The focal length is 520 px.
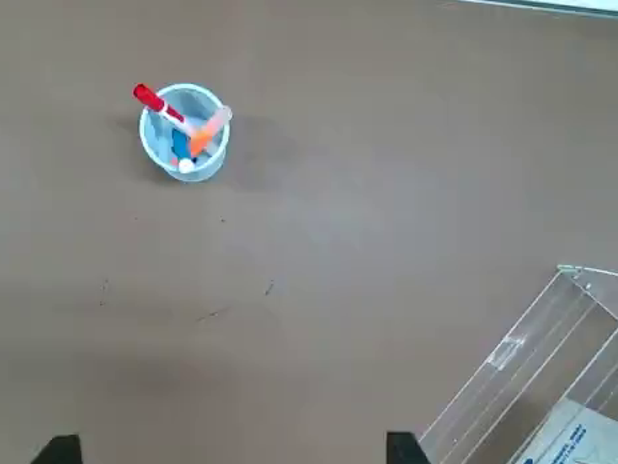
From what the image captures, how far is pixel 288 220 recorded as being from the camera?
62.6 centimetres

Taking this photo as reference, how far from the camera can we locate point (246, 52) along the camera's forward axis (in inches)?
24.76

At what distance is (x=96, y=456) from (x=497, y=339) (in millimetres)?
506

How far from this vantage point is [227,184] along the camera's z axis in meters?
0.62

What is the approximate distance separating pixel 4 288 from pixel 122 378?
0.574 feet

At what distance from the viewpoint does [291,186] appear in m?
0.63

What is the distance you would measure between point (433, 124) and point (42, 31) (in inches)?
19.07

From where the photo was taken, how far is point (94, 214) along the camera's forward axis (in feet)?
1.96

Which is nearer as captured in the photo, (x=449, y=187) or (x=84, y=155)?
(x=84, y=155)

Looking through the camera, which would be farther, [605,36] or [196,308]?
[605,36]

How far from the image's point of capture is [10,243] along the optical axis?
1.915 ft

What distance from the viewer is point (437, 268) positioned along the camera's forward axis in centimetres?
64.5

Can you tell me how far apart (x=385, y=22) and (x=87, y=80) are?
0.37 metres

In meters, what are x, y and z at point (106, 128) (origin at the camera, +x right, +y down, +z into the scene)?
(-0.242, -0.123, 0.604)

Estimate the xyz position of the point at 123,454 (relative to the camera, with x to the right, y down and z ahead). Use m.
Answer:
(-0.221, 0.265, 0.587)

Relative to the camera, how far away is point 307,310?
624 millimetres

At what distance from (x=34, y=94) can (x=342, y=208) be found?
393mm

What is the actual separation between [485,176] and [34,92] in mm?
555

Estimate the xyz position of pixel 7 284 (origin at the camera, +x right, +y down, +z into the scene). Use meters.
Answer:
(-0.357, 0.062, 0.581)

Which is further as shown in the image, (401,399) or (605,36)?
(605,36)

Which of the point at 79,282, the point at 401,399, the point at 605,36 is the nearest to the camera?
the point at 79,282

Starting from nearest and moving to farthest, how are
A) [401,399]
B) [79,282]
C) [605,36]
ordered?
1. [79,282]
2. [401,399]
3. [605,36]

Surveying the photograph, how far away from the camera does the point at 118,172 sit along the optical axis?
60.4cm
